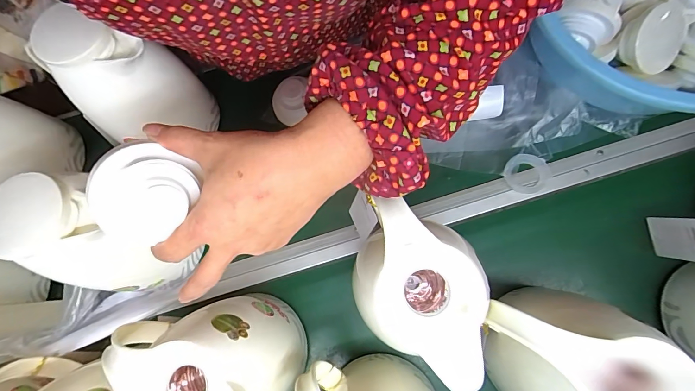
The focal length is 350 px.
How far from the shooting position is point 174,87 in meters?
0.46

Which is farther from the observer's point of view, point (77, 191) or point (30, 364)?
point (30, 364)

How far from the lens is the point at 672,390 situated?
0.28m

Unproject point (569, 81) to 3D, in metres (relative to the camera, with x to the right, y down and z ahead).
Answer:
(0.283, -0.145, 0.447)

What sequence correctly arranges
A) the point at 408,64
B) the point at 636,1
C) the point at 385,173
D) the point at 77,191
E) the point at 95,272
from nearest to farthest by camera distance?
the point at 408,64
the point at 385,173
the point at 77,191
the point at 95,272
the point at 636,1

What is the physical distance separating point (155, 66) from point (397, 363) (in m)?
0.47

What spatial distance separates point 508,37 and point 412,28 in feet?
0.24

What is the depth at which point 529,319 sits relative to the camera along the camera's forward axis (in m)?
0.30

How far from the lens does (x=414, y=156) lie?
237mm

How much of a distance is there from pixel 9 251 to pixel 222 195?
250 mm

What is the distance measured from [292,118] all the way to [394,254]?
0.964ft

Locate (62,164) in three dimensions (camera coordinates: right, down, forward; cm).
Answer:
(-44.0, -4.8, 54.1)

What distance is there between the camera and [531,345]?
293 millimetres

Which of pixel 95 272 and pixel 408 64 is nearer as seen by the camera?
pixel 408 64

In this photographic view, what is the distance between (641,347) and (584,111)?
293 mm

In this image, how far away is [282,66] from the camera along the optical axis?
0.49 metres

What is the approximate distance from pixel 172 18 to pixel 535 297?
474mm

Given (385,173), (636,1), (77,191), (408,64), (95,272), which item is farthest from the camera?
(636,1)

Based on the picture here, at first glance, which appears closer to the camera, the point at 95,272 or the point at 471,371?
the point at 471,371

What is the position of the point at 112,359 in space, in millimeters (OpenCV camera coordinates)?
(-216, 151, 323)

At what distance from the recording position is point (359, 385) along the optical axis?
0.39 metres

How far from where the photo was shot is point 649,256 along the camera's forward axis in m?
0.43

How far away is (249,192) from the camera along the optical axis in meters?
0.23
